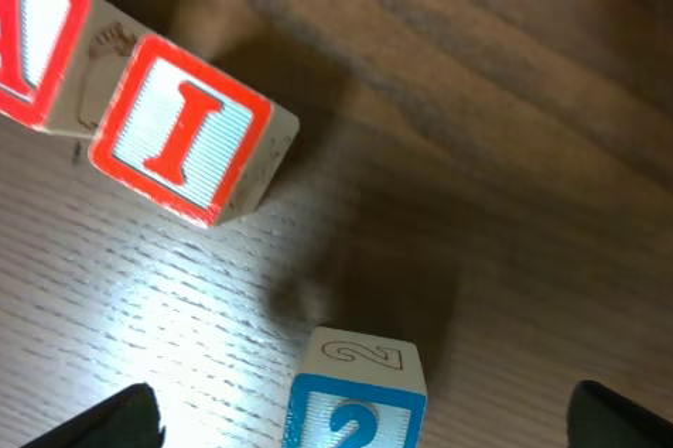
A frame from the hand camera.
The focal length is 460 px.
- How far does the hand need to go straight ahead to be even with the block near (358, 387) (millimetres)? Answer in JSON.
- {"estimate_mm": 6}
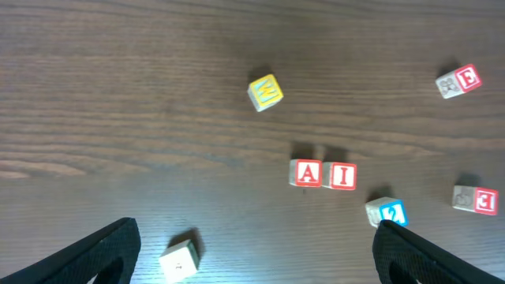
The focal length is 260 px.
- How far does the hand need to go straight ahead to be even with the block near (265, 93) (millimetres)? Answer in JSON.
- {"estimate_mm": 215}
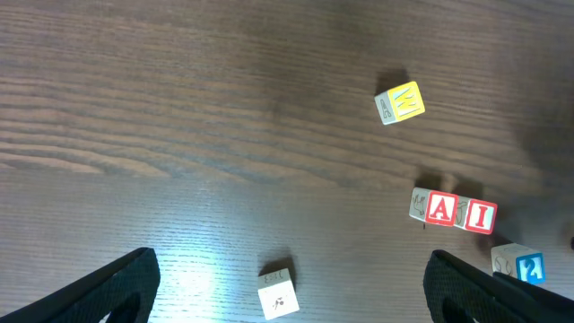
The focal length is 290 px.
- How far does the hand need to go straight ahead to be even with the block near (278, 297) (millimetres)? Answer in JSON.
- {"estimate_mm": 105}
